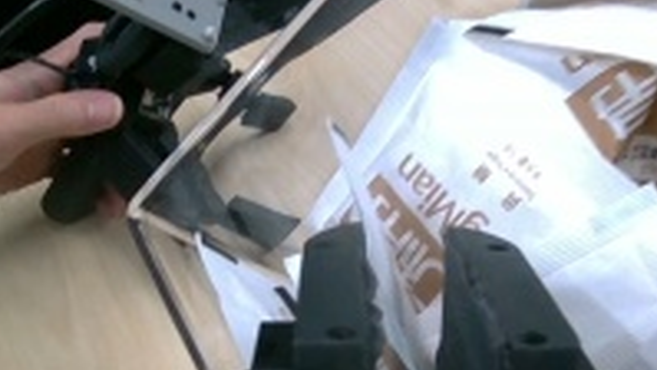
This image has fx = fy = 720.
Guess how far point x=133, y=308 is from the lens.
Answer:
The range from the camera to point x=133, y=308 is 37.7 cm.
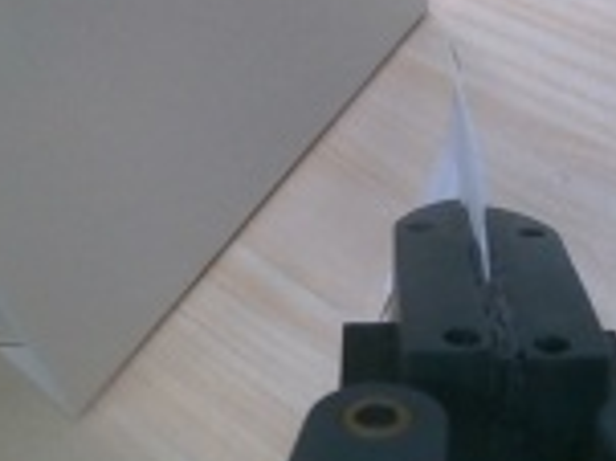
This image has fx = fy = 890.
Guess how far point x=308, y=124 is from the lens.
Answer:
The range from the camera to point x=308, y=124 is 20.1 cm.
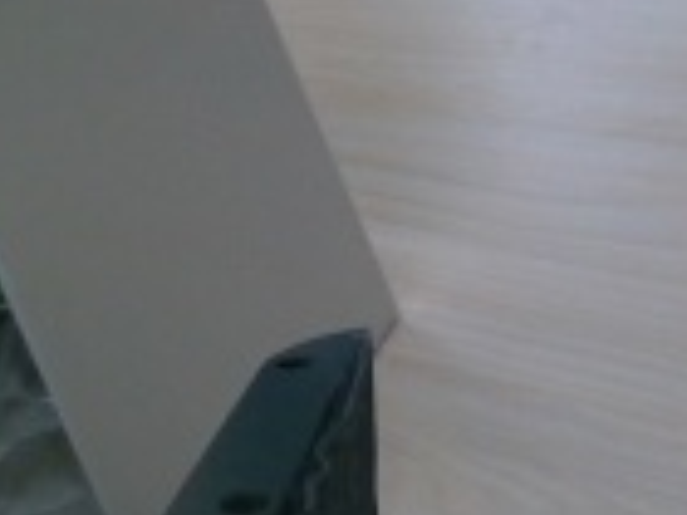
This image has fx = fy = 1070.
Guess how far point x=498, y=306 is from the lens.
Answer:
The range from the camera to point x=498, y=306 is 33.8 cm.
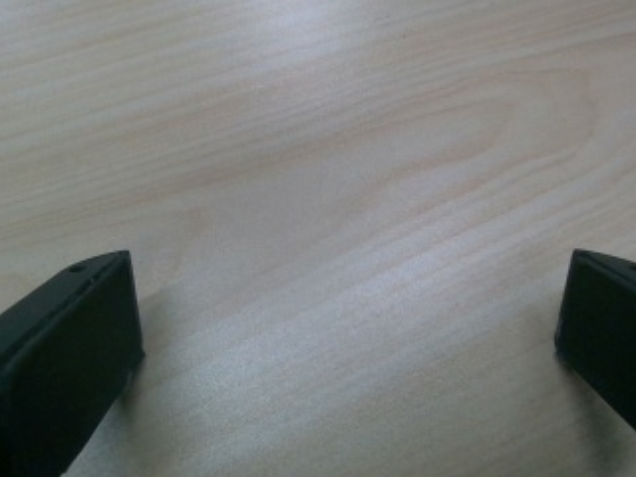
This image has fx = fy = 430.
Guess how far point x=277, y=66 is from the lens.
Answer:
The range from the camera to point x=277, y=66 is 14.2 cm.
